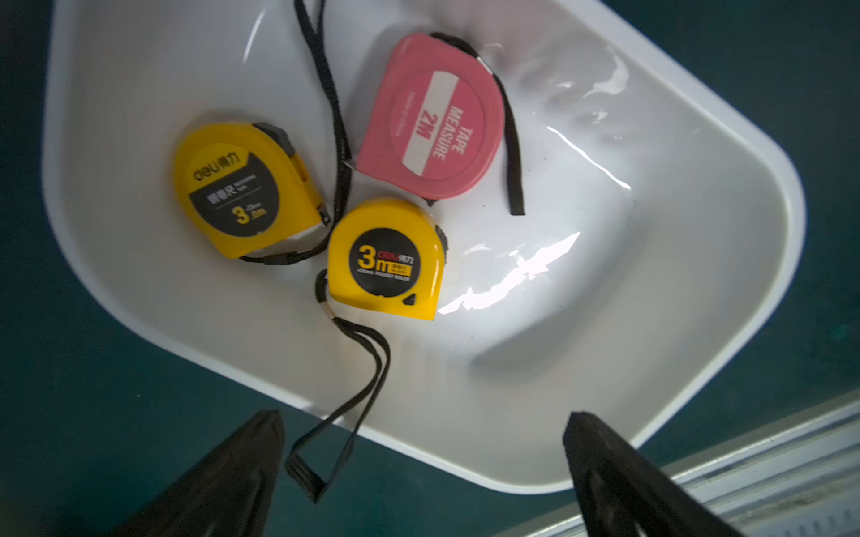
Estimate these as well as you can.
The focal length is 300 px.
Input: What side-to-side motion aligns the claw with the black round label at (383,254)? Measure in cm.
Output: Best guess: 2.0cm left.
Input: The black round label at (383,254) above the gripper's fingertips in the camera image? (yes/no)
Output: Yes.
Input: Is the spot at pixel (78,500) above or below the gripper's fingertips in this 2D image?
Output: The spot at pixel (78,500) appears below the gripper's fingertips in the 2D image.
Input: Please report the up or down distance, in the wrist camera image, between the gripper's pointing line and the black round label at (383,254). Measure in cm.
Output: Estimate: 2.6cm up.
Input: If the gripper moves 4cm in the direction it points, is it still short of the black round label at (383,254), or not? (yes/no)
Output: Yes
